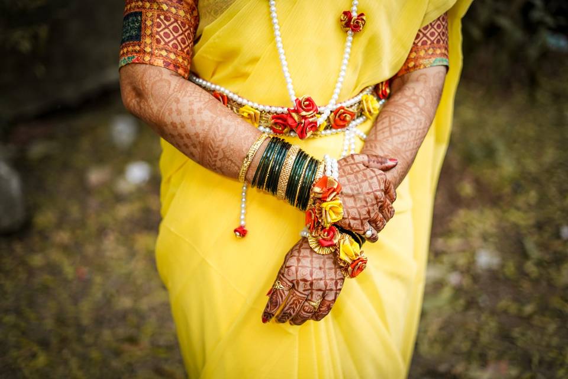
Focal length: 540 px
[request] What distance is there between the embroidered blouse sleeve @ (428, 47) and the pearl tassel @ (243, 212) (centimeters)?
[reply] Around 31.7 cm
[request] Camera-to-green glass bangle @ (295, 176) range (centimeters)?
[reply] Around 62.3 cm
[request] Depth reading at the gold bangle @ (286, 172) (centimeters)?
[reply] Around 62.3 cm
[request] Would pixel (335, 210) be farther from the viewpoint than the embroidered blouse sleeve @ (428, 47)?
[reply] No
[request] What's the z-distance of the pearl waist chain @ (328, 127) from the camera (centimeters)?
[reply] Around 68.2 cm
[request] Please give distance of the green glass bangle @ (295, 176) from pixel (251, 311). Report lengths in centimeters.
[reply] Around 18.3 cm
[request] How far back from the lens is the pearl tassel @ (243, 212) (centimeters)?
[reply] Around 68.2 cm
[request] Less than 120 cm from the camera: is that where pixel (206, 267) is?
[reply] Yes
